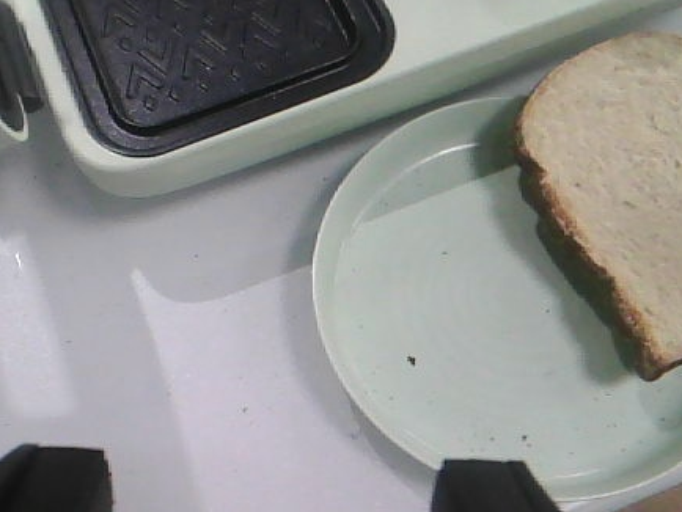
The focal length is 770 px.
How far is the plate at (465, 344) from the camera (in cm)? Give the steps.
Actual size ≈ 17.9 cm
Edges: (353, 170), (663, 470)
Size in pixels = √((663 − 353)² + (470 − 170)²) = 431 px
Depth = focal length × actual size / size in pixels = 770 × 17.9 / 431 = 32.0 cm
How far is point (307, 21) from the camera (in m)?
0.338
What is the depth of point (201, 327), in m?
0.349
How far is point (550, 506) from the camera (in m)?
0.100
